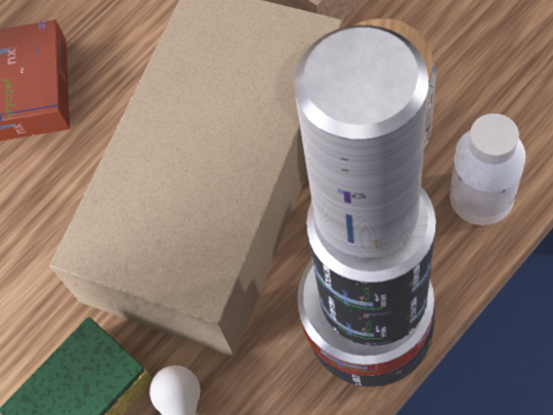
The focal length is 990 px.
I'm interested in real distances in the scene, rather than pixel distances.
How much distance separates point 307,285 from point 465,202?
0.443 ft

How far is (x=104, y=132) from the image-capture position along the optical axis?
0.770m

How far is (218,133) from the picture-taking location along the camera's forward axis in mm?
673

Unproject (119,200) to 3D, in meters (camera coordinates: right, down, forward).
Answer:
(-0.105, -0.005, 0.660)

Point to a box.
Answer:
(16,82)

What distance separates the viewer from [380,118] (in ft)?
1.251

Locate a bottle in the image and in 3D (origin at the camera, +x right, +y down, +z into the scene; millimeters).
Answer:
(486, 170), at (135, -24, 642)

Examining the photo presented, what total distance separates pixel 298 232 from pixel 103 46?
0.765ft

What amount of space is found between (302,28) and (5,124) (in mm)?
242

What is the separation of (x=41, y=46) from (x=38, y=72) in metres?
0.024

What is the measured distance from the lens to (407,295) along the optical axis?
1.754ft

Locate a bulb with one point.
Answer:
(177, 403)

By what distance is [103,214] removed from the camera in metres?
0.657

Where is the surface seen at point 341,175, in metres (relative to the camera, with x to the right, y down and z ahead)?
(0.027, -0.013, 0.416)

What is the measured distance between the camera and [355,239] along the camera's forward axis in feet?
1.564

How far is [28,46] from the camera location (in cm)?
77.5

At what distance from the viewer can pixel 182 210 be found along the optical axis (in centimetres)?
65.2
